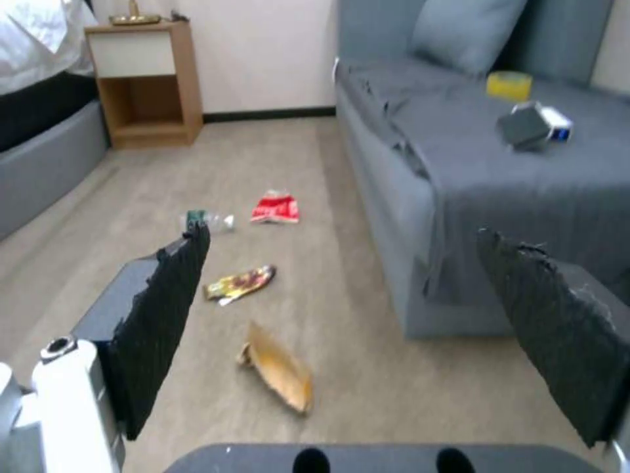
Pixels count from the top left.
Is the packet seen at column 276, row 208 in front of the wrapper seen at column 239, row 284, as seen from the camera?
No.
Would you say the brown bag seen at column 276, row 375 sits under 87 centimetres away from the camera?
Yes.
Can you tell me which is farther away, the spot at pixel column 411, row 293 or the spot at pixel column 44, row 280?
I think the spot at pixel column 44, row 280.
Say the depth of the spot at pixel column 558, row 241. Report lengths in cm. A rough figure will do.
58 centimetres, roughly.
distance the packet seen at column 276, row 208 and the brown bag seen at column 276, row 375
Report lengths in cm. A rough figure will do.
Roughly 57 centimetres in a straight line.
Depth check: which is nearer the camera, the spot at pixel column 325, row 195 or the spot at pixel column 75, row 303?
The spot at pixel column 75, row 303, it seems.
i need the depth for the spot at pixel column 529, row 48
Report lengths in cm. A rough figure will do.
Looks like 116 centimetres.
